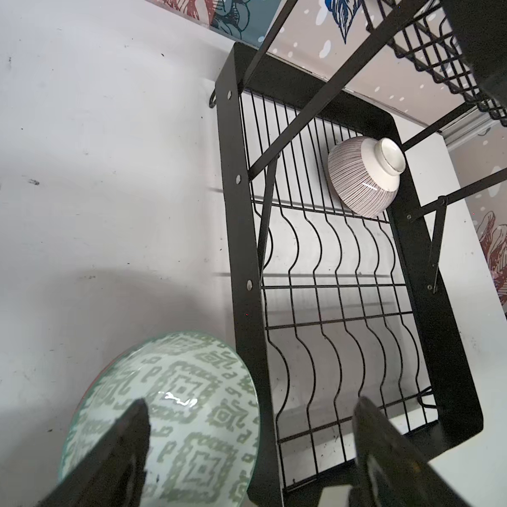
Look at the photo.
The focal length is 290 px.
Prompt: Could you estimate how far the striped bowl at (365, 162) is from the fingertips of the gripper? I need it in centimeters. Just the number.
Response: 34.3

